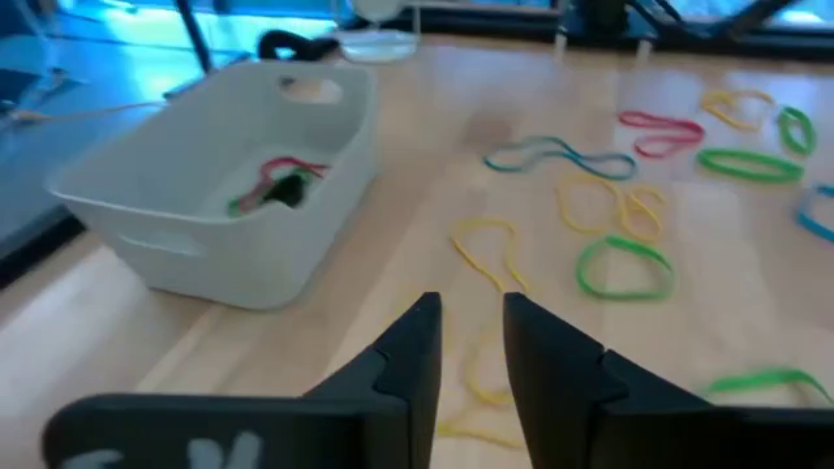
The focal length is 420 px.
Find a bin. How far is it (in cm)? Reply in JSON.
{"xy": [223, 183], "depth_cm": 36.1}
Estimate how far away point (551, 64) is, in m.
0.542
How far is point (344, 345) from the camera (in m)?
0.241
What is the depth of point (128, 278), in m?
0.288
